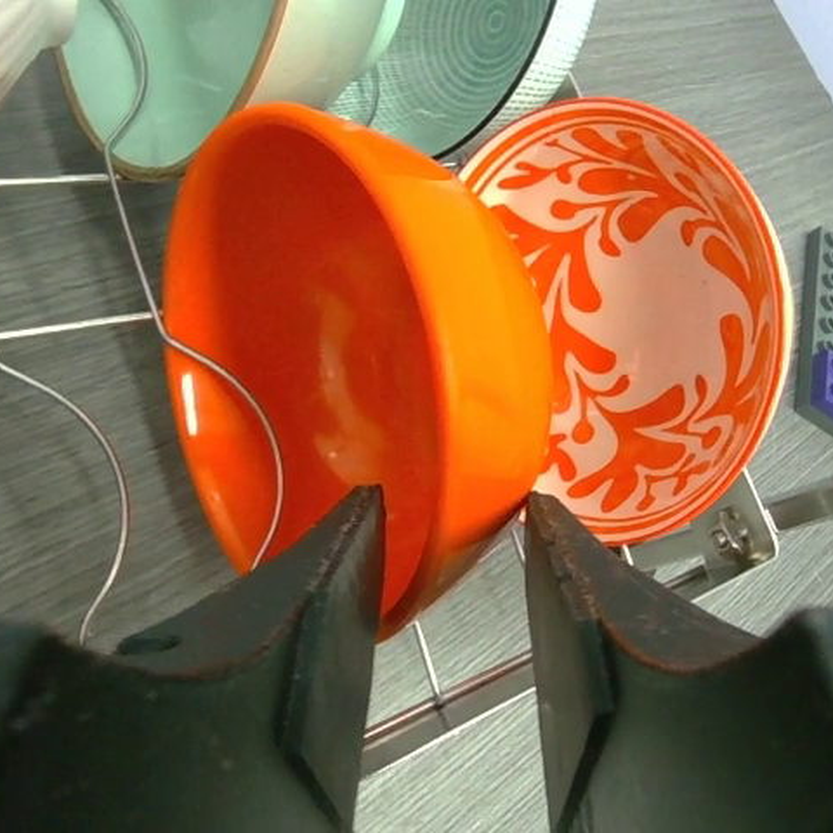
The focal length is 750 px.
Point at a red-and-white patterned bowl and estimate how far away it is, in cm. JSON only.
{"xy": [667, 330], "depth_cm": 22.5}
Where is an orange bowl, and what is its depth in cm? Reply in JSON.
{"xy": [353, 330], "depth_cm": 18.1}
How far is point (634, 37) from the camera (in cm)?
41.7
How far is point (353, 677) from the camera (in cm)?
10.1
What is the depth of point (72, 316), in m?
0.223
